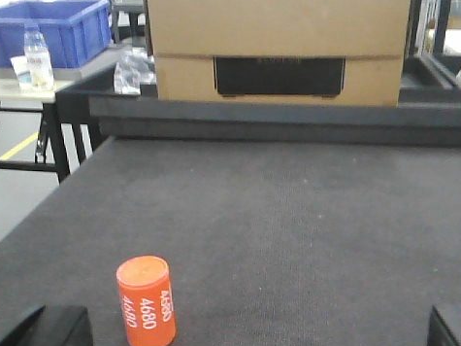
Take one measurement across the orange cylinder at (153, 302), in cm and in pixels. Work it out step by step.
Real size ≈ 4.6 cm
Edge pixels: (121, 308), (172, 300)
Apparent size = sqrt((172 - 121)^2 + (308 - 300)^2) = 52 px
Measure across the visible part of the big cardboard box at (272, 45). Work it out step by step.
Real size ≈ 45.7 cm
Edge pixels: (152, 45), (404, 45)
Apparent size = 404 - 152 = 252 px
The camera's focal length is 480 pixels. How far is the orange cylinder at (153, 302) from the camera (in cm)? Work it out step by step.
Distance from the camera = focal length * real size / apparent size = 480 * 4.6 / 52 = 42.5 cm
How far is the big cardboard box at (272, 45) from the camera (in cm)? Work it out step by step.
Distance from the camera = focal length * real size / apparent size = 480 * 45.7 / 252 = 87.0 cm
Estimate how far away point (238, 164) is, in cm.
85.2
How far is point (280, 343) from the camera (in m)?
0.469
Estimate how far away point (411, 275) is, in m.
0.567
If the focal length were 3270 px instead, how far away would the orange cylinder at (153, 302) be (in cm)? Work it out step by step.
Distance from the camera = focal length * real size / apparent size = 3270 * 4.6 / 52 = 289.3 cm
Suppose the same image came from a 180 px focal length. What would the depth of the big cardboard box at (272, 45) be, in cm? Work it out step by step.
Distance from the camera = focal length * real size / apparent size = 180 * 45.7 / 252 = 32.6 cm
